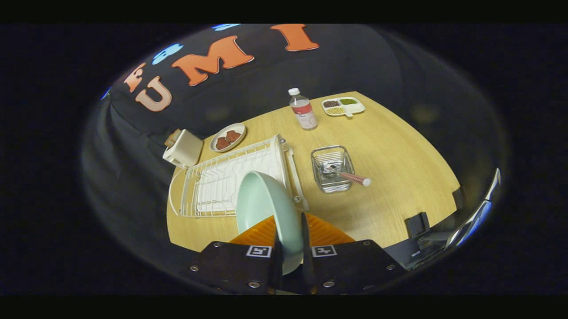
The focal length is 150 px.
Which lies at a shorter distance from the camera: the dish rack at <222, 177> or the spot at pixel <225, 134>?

dish rack at <222, 177>

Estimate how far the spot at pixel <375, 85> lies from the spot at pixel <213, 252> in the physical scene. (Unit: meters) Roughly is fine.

0.93

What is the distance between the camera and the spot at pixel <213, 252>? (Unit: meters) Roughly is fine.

0.06

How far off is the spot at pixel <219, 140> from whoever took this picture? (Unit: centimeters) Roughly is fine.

63

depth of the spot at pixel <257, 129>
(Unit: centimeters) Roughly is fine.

60

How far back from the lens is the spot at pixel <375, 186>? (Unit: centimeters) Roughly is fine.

31

